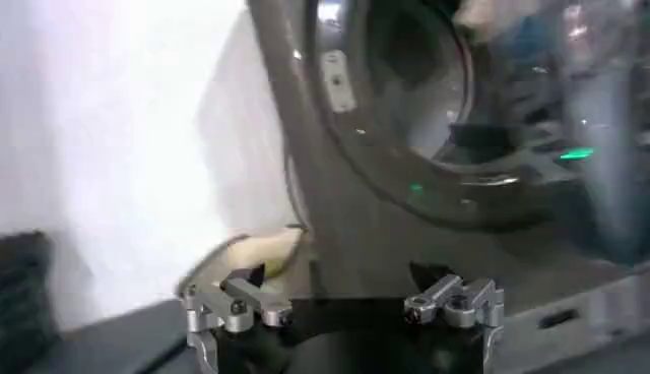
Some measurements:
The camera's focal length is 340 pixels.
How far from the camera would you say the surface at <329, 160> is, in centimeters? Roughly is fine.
Approx. 49 centimeters

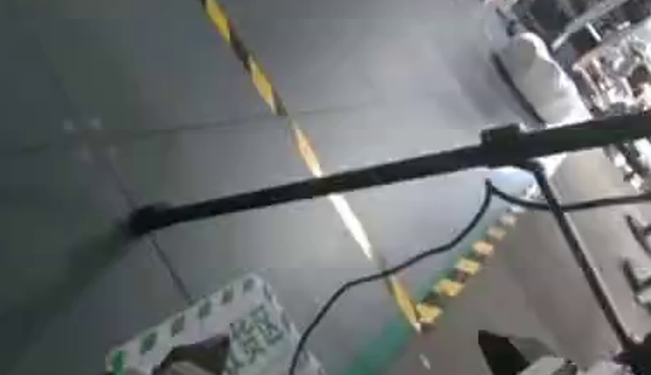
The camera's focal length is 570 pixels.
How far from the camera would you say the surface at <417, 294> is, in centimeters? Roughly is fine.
Approx. 123 centimeters

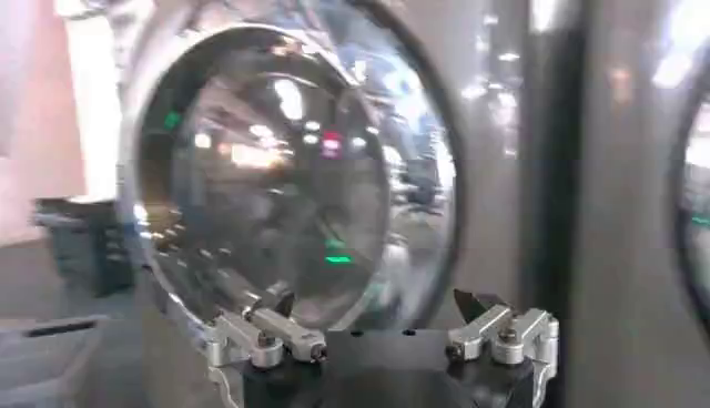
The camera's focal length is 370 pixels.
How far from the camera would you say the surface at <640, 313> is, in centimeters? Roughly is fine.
Approx. 36 centimeters

